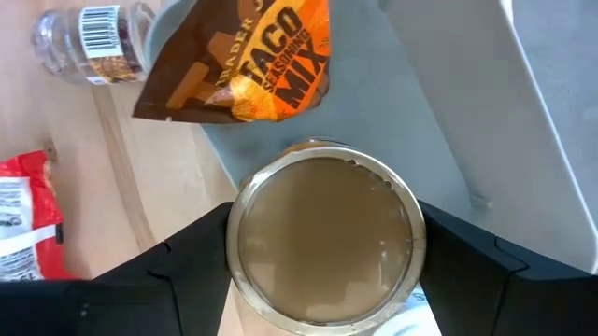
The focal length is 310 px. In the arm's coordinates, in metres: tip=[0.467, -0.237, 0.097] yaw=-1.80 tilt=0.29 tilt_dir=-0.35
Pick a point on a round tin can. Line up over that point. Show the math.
Round tin can: at (325, 244)
Spot straight below the gripper: (327, 218)
Error right in the image ≈ -0.002 m
Error up in the image ≈ -0.003 m
Image right, in the arm's axes = (cos(yaw), sin(yaw)) = (cos(-1.80), sin(-1.80)) = (-0.227, -0.974)
Image up, in the arm's axes = (-sin(yaw), cos(yaw)) = (0.974, -0.227)
Move = error right × image right + error up × image up = -0.002 × (-0.227, -0.974) + (-0.003) × (0.974, -0.227) = (-0.002, 0.003) m
Goal = tip + move = (0.467, -0.237) + (-0.002, 0.003) = (0.465, -0.234) m
Length of the move = √((-0.002)² + 0.003²) = 0.004 m
Already lined up (within 0.02 m)? 0.004 < 0.02, so yes
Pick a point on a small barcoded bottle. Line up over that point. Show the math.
Small barcoded bottle: at (89, 42)
Spot straight below the gripper: (327, 218)
Error right in the image ≈ -0.114 m
Error up in the image ≈ 0.078 m
Image right, in the arm's axes = (cos(yaw), sin(yaw)) = (cos(-1.80), sin(-1.80)) = (-0.227, -0.974)
Image up, in the arm's axes = (-sin(yaw), cos(yaw)) = (0.974, -0.227)
Move = error right × image right + error up × image up = -0.114 × (-0.227, -0.974) + 0.078 × (0.974, -0.227) = (0.102, 0.093) m
Goal = tip + move = (0.467, -0.237) + (0.102, 0.093) = (0.569, -0.144) m
Length of the move = √(0.102² + 0.093²) = 0.138 m
Already lined up (within 0.02 m)? 0.138 ≥ 0.02, so no
